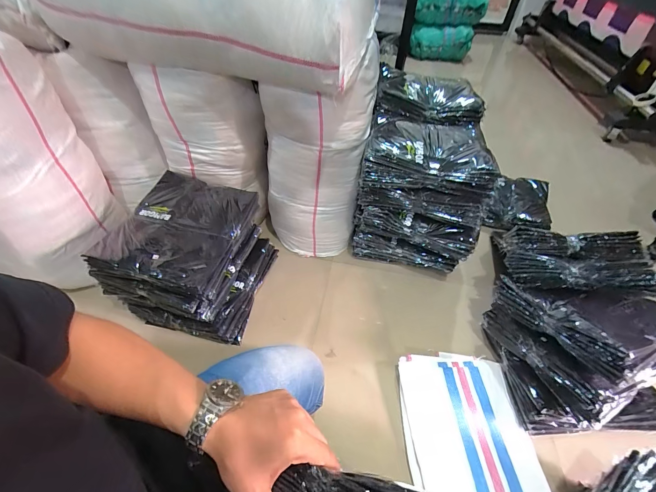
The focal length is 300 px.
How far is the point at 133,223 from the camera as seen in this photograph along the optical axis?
74.0 cm

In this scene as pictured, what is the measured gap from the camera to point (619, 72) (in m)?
1.487

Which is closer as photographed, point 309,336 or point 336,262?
point 309,336

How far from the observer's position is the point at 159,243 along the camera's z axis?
701mm

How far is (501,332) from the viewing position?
77.8cm

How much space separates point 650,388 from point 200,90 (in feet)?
4.002

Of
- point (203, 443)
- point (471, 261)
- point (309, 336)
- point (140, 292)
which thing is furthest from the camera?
point (471, 261)

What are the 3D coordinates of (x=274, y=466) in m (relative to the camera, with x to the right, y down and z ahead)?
(-0.051, 0.210, 0.288)

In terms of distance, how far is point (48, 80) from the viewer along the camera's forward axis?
666 mm

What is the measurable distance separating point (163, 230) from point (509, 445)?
3.066 ft

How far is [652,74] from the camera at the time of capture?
1.336 m

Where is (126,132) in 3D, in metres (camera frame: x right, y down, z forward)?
(-0.541, -0.305, 0.810)

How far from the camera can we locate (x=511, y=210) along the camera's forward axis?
1117 millimetres

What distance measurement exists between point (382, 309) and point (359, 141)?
495mm

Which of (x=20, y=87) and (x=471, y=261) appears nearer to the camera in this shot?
(x=20, y=87)

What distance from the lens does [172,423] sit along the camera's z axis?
30.0 centimetres

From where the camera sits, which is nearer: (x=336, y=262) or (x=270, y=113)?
(x=270, y=113)

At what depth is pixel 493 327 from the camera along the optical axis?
80.0 centimetres

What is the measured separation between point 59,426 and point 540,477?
83.9cm

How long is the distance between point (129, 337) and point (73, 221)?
591 millimetres

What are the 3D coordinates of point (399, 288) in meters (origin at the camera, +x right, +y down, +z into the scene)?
(0.232, 0.137, 0.981)

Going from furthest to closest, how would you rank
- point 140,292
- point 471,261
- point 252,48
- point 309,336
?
point 471,261, point 309,336, point 140,292, point 252,48

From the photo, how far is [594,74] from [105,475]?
2.536 m
